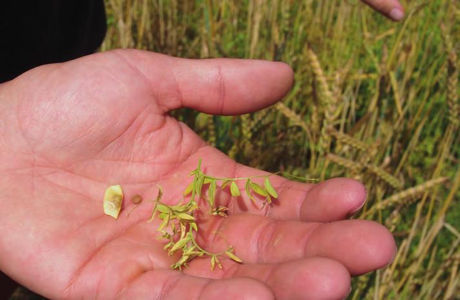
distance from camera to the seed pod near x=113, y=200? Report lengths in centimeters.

Close to 28.0 centimeters.

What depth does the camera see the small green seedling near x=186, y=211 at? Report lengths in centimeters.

I'd say 27.2 centimeters.

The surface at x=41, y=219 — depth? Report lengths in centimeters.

That's 26.8 centimeters.

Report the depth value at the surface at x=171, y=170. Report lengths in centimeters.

Depth: 29.9 centimeters.

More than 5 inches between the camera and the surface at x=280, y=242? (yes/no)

Yes.

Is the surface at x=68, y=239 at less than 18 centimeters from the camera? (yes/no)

No.

